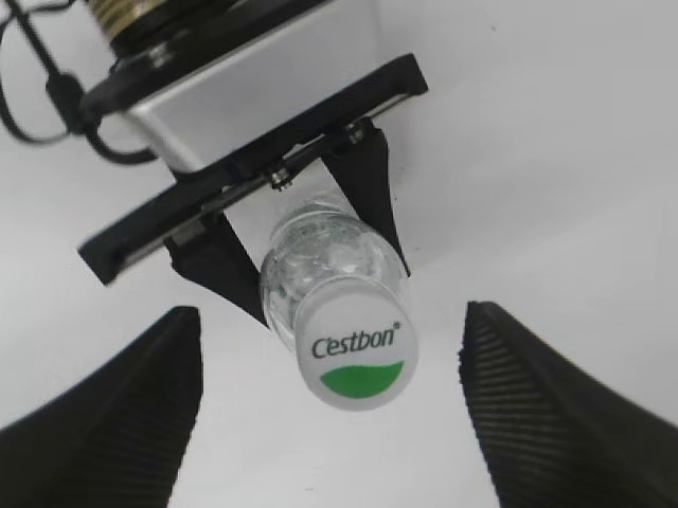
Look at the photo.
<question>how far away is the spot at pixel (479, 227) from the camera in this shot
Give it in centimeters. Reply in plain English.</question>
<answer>In camera coordinates, the spot at pixel (479, 227) has a depth of 30.9 cm.</answer>
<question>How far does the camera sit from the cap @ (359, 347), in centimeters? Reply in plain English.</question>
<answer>The camera is separated from the cap @ (359, 347) by 13.3 cm.</answer>
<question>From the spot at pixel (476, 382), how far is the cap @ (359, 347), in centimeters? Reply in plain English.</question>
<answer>In the real scene, the spot at pixel (476, 382) and the cap @ (359, 347) are separated by 3.2 cm, point to point.</answer>
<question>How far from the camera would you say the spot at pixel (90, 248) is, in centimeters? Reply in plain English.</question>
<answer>From the lens, the spot at pixel (90, 248) is about 20.9 cm away.</answer>
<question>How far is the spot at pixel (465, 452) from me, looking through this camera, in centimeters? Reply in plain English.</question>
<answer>From where the picture was taken, the spot at pixel (465, 452) is about 31.9 cm away.</answer>
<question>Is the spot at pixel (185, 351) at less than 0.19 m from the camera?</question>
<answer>yes</answer>
